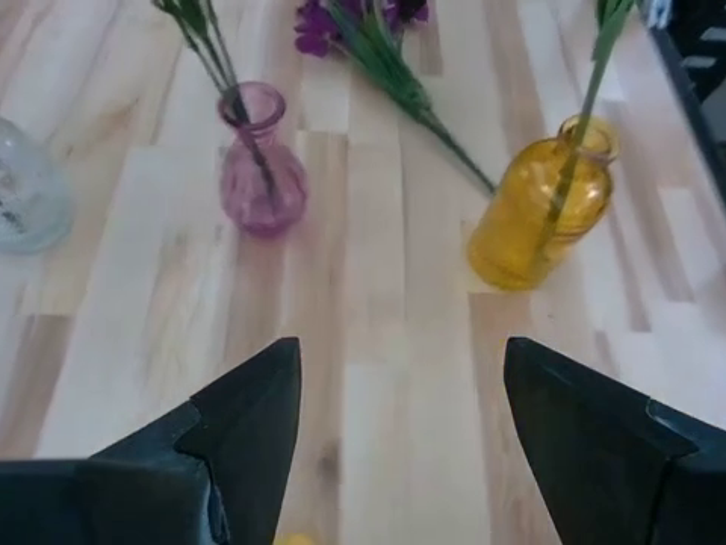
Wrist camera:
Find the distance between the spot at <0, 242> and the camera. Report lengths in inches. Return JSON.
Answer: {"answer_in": 12.4}
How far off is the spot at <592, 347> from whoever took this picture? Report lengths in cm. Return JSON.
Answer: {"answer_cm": 34.8}
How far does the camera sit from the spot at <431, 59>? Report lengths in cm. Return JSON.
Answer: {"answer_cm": 47.8}
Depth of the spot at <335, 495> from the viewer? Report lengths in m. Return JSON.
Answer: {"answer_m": 0.286}
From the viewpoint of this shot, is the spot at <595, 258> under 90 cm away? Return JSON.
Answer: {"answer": true}
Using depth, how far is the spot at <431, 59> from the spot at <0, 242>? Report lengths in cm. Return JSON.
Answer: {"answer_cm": 39.3}
